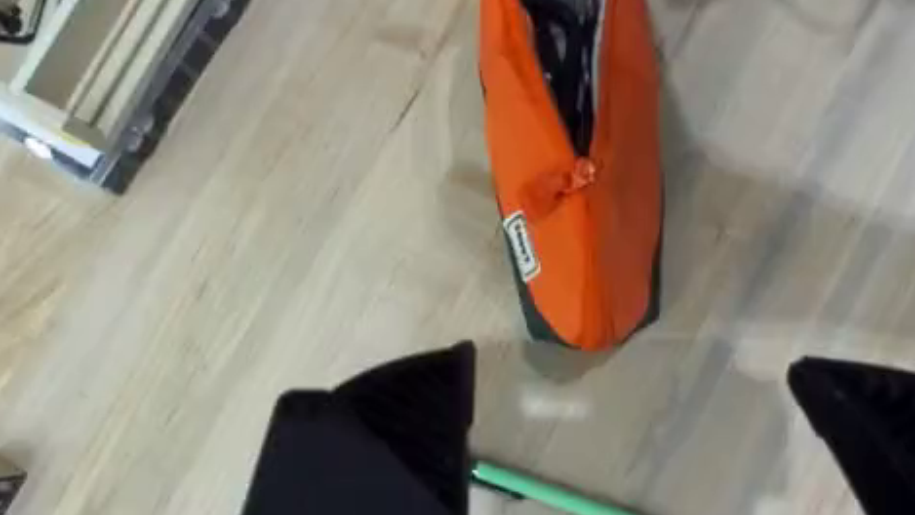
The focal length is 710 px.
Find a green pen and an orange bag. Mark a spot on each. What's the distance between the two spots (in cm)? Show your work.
Green pen: pixel (512, 482), depth: about 41.4 cm
Orange bag: pixel (568, 61), depth: about 42.2 cm
Gap across the image: about 25.1 cm
Depth gap = 42.2 - 41.4 = 0.8 cm
Straight-line distance = sqrt(gap across the image^2 + depth gap^2) = sqrt(25.1^2 + 0.8^2) = 25.1 cm
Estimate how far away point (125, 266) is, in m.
0.467
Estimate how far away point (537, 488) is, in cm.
41.2
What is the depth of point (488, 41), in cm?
37.7
